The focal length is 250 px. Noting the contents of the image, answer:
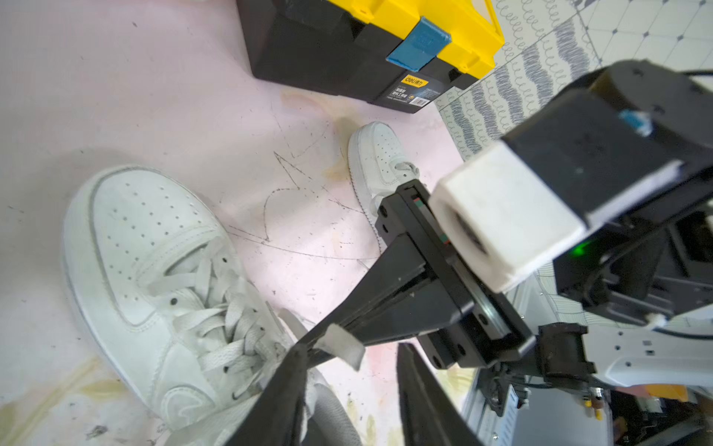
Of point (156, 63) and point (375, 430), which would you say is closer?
point (156, 63)

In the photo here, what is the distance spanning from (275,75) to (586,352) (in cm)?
53.9

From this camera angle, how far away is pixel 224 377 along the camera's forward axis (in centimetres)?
14.1

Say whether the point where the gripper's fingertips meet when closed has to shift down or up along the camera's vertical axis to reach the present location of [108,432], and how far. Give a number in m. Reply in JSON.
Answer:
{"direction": "down", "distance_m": 0.085}

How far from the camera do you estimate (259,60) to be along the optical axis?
0.28 m

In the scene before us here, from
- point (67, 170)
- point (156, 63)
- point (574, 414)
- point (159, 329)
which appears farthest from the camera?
point (574, 414)

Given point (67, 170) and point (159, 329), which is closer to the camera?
point (159, 329)

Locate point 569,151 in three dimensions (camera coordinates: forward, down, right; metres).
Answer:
(0.063, -0.015, 0.055)

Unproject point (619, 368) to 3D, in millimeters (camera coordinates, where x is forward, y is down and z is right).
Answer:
(314, 178, 337)

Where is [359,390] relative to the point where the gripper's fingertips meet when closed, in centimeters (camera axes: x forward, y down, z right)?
(19.1, 13.5, 0.8)

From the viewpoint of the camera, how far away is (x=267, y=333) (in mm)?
156

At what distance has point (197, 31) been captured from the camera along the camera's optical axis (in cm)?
27.6

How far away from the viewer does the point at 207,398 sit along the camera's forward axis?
0.465 ft

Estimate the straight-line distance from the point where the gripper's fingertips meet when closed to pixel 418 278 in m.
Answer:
0.06

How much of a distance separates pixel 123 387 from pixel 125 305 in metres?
0.07

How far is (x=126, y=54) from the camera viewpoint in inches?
9.03

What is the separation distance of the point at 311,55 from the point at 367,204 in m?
0.18

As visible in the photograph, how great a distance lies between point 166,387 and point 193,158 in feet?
0.59

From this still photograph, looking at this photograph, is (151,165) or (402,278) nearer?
(402,278)

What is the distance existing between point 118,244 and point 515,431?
0.62 metres

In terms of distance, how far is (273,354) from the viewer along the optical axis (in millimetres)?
148

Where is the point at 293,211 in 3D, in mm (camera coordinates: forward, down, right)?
(294, -6, -69)

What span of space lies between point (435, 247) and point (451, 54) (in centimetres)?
30.8

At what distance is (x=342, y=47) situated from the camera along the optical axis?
0.28 m

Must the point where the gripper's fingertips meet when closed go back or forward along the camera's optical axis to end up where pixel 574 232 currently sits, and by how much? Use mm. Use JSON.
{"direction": "back", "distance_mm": 38}

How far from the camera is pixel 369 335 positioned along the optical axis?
121 millimetres

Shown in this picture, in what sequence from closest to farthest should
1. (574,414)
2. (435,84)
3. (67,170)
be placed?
(67,170) → (435,84) → (574,414)
